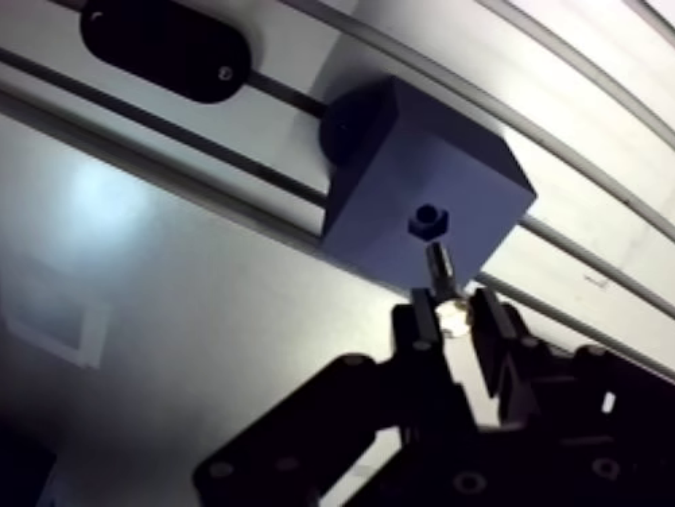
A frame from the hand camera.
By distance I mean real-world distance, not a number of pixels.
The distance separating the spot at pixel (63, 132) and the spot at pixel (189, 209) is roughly 9.6 cm.
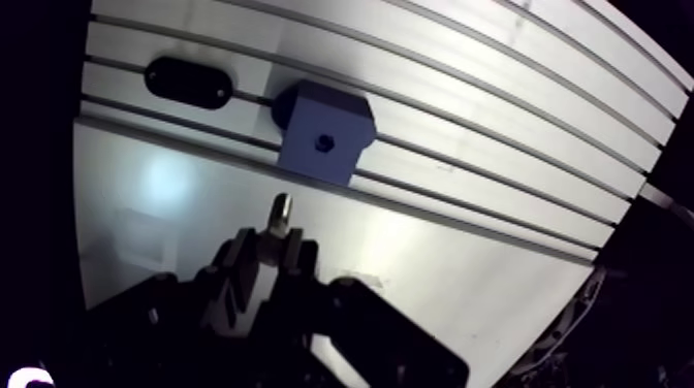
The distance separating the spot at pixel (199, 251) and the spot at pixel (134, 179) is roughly 13.1 cm.
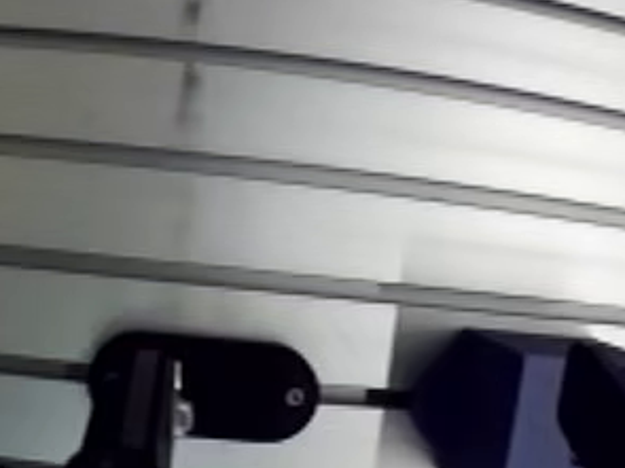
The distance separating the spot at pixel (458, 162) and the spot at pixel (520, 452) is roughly 13.9 cm.
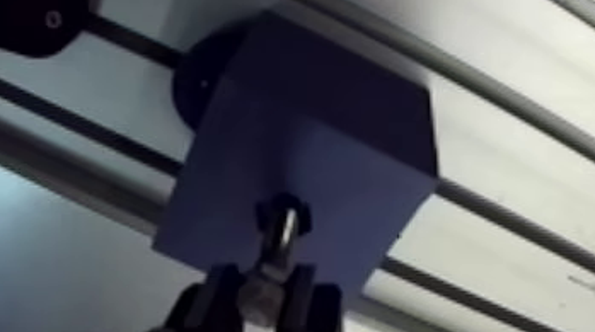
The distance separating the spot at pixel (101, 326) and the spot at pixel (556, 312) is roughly 24.3 cm.
